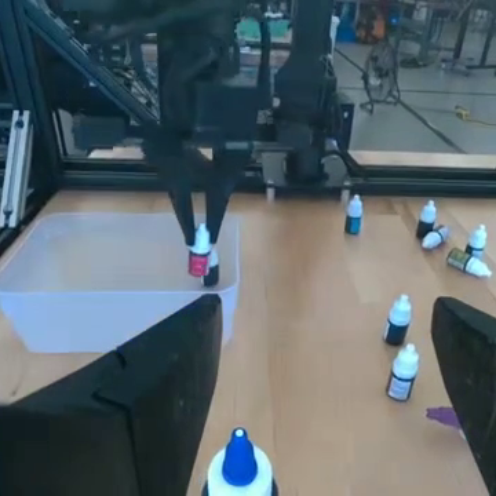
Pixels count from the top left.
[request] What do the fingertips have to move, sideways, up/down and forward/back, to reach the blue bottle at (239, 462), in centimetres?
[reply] 3.1 centimetres left, then 8.8 centimetres down, then 4.0 centimetres forward
